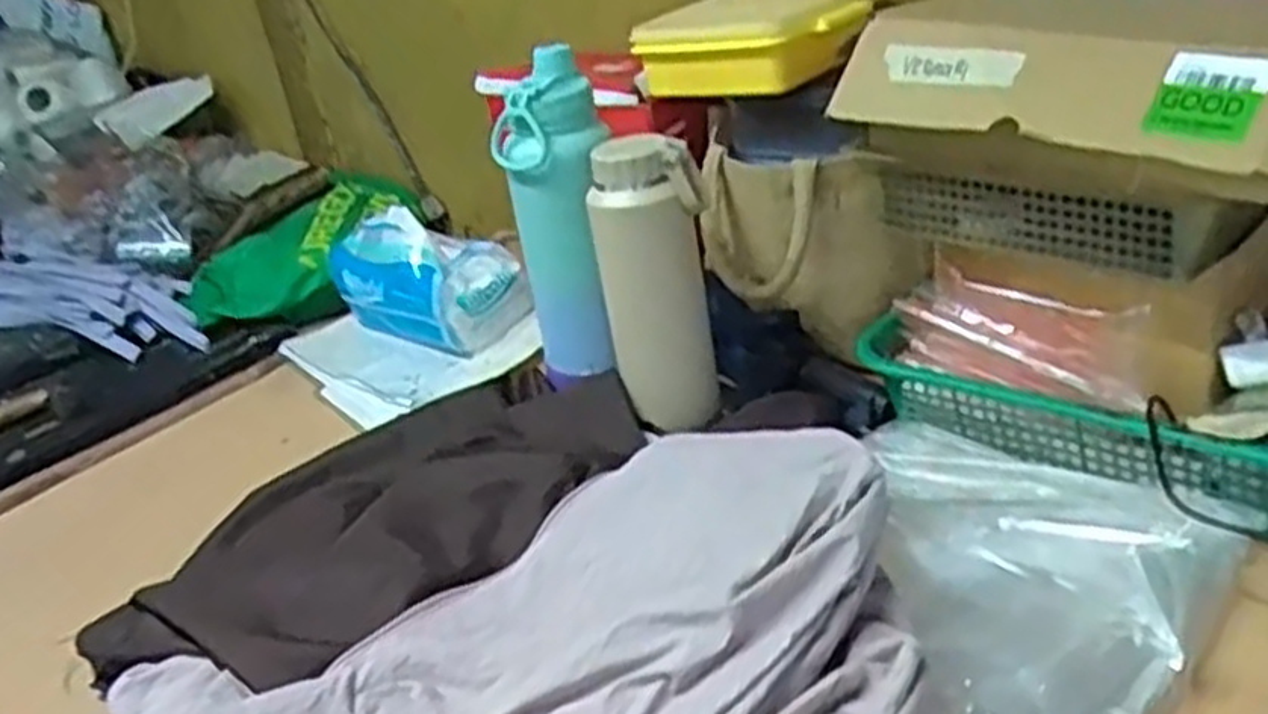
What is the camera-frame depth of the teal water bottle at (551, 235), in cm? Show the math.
Edges: (535, 46), (614, 368)
Physical size parallel to the image plane ≈ 27.0 cm
Apparent size = √((614 − 535)² + (368 − 46)²) = 332 px
Focal length ≈ 1100 px
Distance = focal length × physical size ÷ apparent size = 1100 × 27.0 ÷ 332 = 89.5 cm
